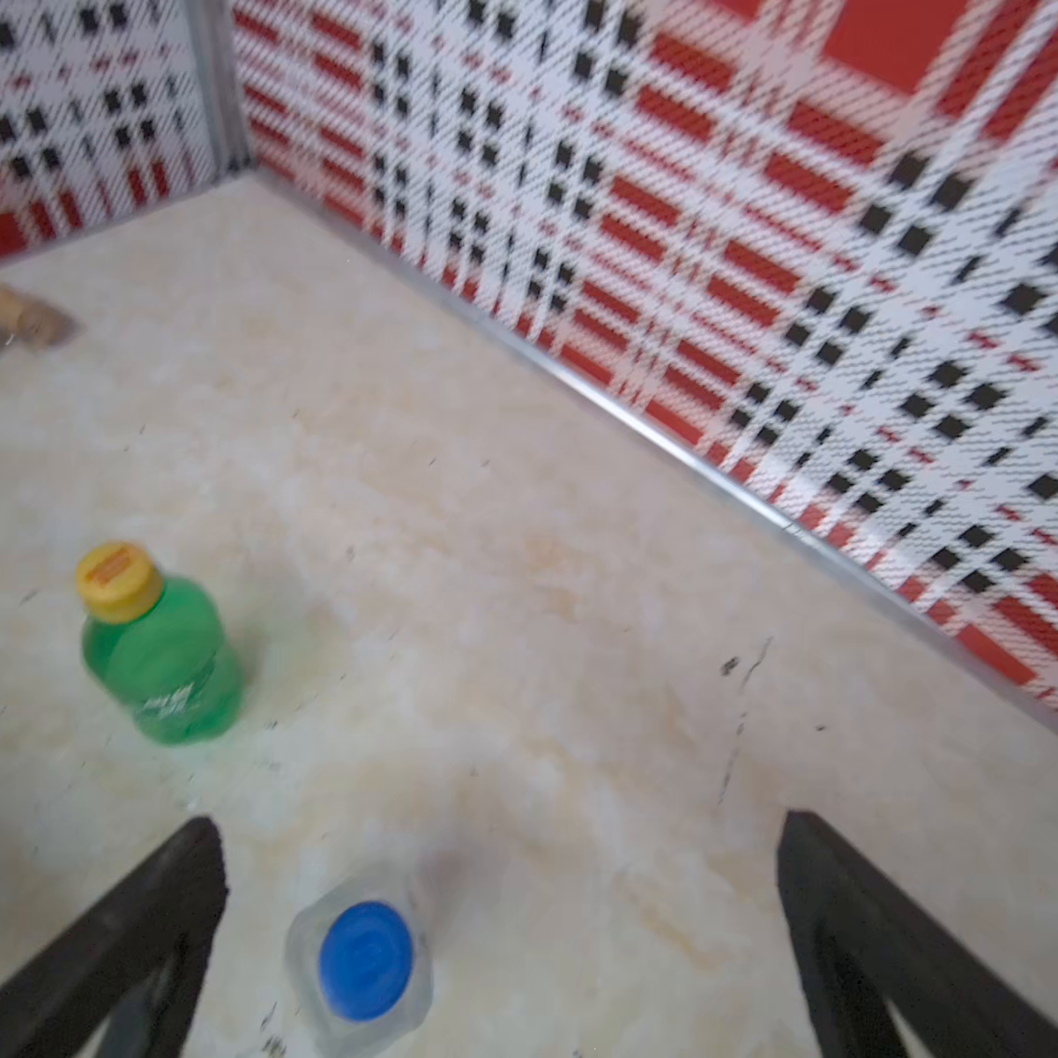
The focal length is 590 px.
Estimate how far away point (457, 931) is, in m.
0.347
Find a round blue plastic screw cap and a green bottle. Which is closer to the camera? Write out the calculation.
Round blue plastic screw cap: at (366, 960), depth ≈ 20.5 cm
Green bottle: at (154, 644), depth ≈ 28.5 cm
Comparison: 20.5 < 28.5
Closer: round blue plastic screw cap
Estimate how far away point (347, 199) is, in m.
0.720
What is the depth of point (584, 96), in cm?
49.6
